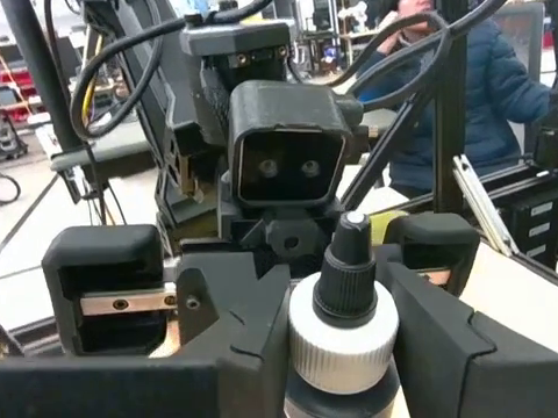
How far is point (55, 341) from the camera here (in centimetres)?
45.9

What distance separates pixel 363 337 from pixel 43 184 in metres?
4.440

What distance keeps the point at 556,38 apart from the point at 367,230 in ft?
2.224

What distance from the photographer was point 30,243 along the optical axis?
2705 millimetres

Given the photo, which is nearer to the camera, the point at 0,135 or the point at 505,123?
the point at 505,123

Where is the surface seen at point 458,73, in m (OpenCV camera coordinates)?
(0.226, -0.171, 0.458)

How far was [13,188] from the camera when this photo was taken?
371.1cm

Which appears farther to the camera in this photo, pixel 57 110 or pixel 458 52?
pixel 57 110

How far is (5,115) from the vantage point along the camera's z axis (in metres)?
4.450

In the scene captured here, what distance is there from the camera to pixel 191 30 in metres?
0.204

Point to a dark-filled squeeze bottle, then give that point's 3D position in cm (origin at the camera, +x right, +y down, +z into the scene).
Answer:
[341,331], at (1.3, 2.6, 7.8)

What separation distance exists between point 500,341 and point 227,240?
0.406ft

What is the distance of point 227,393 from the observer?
0.133 feet

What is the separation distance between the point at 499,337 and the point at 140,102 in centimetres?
40.8

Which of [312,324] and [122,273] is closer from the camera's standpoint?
[312,324]

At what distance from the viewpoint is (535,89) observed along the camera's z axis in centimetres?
102.8

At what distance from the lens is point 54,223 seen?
9.633ft

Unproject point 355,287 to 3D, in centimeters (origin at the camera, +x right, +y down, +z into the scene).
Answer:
(1.6, 1.6, 7.7)
